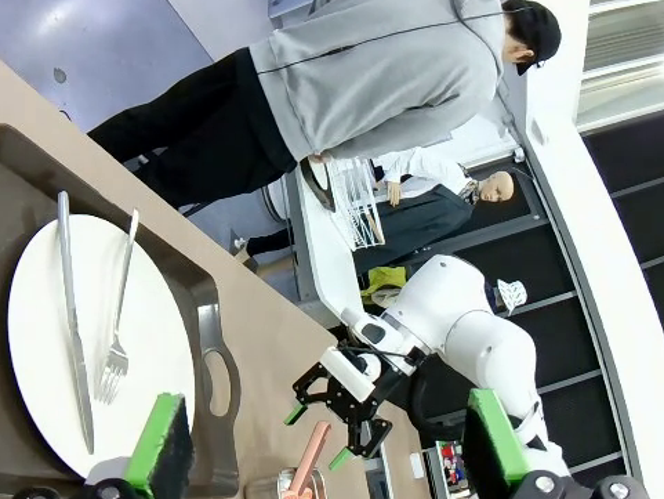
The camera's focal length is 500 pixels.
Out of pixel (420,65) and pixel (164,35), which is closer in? Pixel (420,65).
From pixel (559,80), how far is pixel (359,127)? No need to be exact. 3.0 m.
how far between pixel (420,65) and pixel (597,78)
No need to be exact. 3.5 m.
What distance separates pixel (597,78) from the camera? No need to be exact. 3.7 m.
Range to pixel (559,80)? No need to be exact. 3.5 m.
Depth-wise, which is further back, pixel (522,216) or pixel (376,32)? Pixel (522,216).
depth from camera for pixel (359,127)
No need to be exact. 1.1 m.
